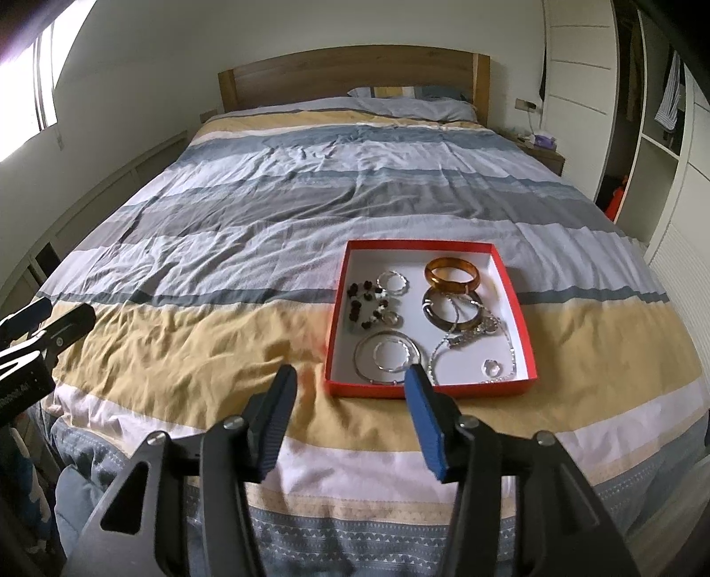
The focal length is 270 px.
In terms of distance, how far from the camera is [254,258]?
0.41 metres

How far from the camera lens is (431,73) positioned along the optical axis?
48.47 inches

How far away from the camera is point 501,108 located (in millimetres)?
1348

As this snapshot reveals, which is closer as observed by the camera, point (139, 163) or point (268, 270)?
point (268, 270)

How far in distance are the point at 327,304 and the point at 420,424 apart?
9.95 inches

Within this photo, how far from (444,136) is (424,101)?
55.0 centimetres

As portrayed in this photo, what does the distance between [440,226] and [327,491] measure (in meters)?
0.41

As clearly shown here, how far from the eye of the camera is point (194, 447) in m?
0.06

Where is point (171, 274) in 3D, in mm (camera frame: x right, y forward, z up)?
(-308, 396, 42)

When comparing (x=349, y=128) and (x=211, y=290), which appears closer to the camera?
(x=211, y=290)

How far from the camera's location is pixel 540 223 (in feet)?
1.40

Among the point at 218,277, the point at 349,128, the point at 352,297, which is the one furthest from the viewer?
the point at 349,128

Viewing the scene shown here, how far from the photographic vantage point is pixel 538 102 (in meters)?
1.22

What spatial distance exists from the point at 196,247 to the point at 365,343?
37.0 centimetres

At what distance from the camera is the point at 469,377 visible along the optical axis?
25.5 centimetres

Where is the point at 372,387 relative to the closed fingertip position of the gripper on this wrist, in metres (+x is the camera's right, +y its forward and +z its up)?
(0.017, 0.097, -0.040)

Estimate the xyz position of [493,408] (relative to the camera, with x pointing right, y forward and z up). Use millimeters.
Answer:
(136, 219, -104)

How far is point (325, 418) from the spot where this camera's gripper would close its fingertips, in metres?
0.13

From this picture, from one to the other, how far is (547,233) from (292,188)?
547 millimetres

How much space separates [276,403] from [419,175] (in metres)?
0.64

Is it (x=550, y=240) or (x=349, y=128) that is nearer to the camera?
(x=550, y=240)

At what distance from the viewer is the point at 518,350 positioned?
25.4 cm

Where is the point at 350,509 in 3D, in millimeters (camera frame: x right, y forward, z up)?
(0, 169, -167)

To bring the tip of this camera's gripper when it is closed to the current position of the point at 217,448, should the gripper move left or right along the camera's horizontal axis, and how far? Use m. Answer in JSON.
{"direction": "left", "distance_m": 0.038}

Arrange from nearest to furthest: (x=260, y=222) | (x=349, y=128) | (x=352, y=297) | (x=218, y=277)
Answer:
(x=352, y=297), (x=218, y=277), (x=260, y=222), (x=349, y=128)

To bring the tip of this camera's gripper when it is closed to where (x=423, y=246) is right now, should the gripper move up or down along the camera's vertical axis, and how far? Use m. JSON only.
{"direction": "up", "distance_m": 0.107}

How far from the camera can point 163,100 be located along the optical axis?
1.24 meters
